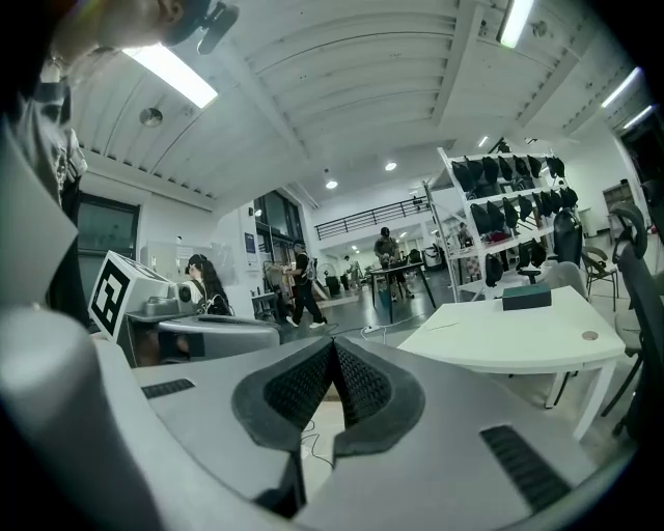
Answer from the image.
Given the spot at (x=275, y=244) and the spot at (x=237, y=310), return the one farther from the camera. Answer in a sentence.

Seen from the camera, of the spot at (x=275, y=244) and the spot at (x=237, y=310) the further one is the spot at (x=275, y=244).

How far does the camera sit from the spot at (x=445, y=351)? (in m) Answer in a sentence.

The range from the camera to the spot at (x=445, y=351) is 0.47 meters.

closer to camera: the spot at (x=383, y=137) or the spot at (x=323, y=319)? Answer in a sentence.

Of the two, the spot at (x=383, y=137) and the spot at (x=323, y=319), the one nearest the camera is the spot at (x=383, y=137).

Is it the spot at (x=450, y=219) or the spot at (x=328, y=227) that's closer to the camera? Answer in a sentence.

Weighing the spot at (x=450, y=219) against the spot at (x=328, y=227) for camera distance, the nearer is the spot at (x=450, y=219).

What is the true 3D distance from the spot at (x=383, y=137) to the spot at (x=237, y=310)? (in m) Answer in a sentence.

Going straight from the spot at (x=383, y=137) to the spot at (x=237, y=310) covers 3.20 meters.

